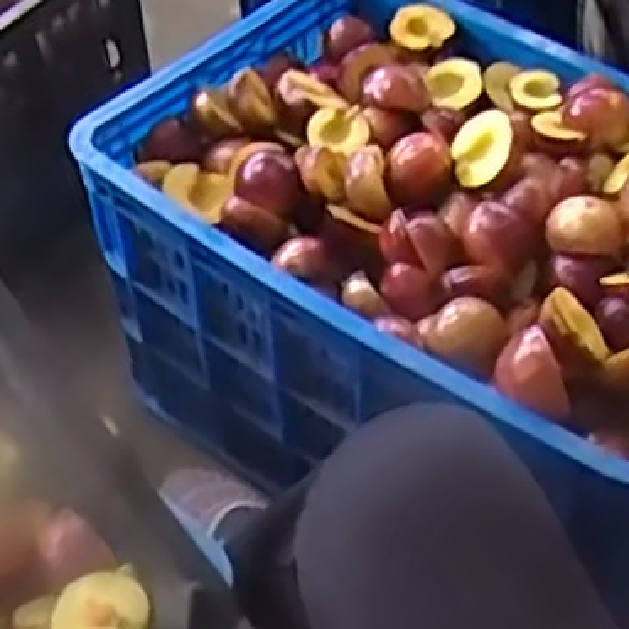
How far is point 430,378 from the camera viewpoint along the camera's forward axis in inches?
29.30

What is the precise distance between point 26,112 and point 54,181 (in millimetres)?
71

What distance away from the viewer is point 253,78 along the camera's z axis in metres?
0.96

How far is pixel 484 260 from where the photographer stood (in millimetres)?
825

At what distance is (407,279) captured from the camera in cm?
83.3

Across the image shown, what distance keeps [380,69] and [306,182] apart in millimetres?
155

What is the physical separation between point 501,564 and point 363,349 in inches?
11.96

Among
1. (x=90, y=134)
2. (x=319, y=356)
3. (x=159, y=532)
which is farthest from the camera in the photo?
(x=90, y=134)

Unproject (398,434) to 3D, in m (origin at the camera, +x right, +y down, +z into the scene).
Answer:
(0.038, 0.054, 0.501)

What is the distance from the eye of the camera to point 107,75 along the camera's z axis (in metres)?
1.27

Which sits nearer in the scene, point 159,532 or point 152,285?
point 159,532

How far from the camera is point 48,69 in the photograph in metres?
1.14

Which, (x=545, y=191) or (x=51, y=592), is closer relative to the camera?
(x=51, y=592)

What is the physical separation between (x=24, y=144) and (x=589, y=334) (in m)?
0.63

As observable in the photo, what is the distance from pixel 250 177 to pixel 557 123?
24.5cm

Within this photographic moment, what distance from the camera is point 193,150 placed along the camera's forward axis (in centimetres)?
97.5

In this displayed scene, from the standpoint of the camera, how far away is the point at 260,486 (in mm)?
1026

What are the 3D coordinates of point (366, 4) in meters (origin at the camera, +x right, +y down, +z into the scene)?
(0.050, -0.290, 1.072)

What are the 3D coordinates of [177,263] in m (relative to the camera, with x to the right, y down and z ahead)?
(-0.106, -0.039, 0.899)

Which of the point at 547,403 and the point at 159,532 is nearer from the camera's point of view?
the point at 159,532

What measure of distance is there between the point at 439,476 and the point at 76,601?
0.773 ft

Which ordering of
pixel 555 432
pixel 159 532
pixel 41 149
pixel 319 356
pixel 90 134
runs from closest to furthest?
pixel 159 532, pixel 555 432, pixel 319 356, pixel 90 134, pixel 41 149

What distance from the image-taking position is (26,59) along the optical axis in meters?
1.11
